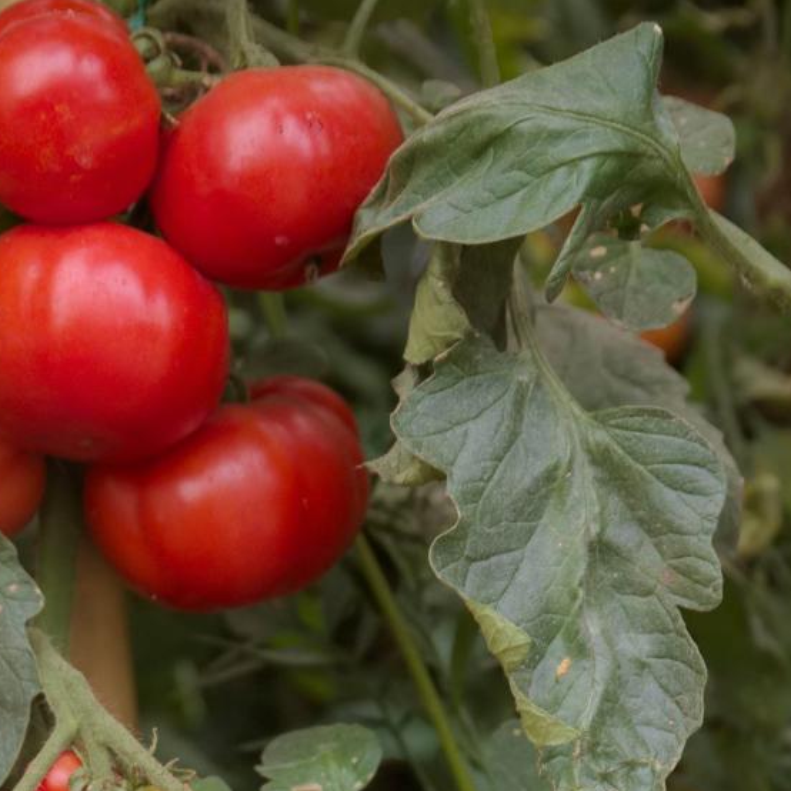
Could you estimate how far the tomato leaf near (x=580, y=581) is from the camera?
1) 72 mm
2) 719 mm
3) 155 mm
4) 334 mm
2) 719 mm
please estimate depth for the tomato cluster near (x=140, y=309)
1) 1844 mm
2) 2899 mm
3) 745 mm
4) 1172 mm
3) 745 mm
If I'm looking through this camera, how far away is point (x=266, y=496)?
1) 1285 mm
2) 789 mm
2) 789 mm
